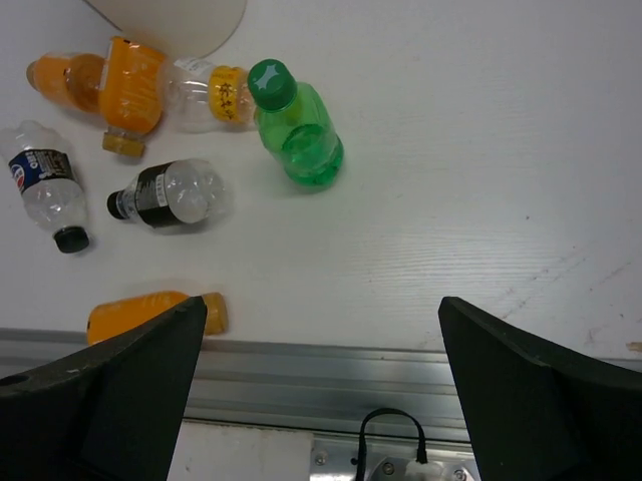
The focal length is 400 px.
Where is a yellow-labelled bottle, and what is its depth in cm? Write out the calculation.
Position in the image: (130, 105)
Endpoints: (126, 155), (134, 43)
Span in pixels = sqrt((134 - 126)^2 + (155 - 43)^2) = 112 px
Physical span ≈ 11.5 cm
Distance from the camera = focal length * physical span / span in pixels = 400 * 11.5 / 112 = 41.1 cm
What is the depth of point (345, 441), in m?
0.36
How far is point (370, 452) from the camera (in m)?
0.35
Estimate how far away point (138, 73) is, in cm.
40.6
